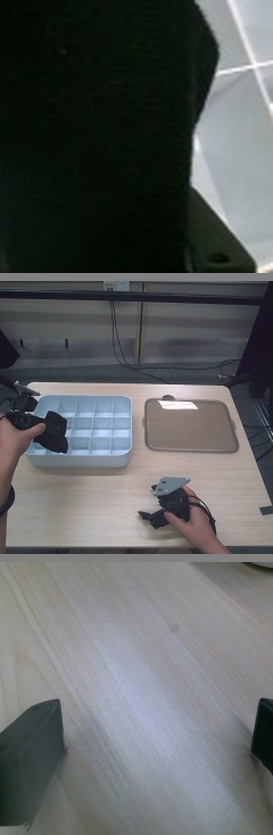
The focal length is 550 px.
[request] What's the range from the camera to the spot at x=87, y=125, in cm? Roughly is fine.
[reply] Approx. 7 cm
[request] depth of the black fabric at pixel x=94, y=195
(in cm) Roughly is fine.
[reply] Approx. 7 cm
[request] distance from camera to the spot at x=183, y=251, in cm? Roughly is fine.
[reply] Approx. 8 cm
[request] How far does the camera sit from the spot at x=145, y=137, in cm? Roughly is fine.
[reply] Approx. 7 cm
[request] In this picture, how far from the camera is the spot at x=145, y=208, in cm? Roughly is fine.
[reply] Approx. 7 cm
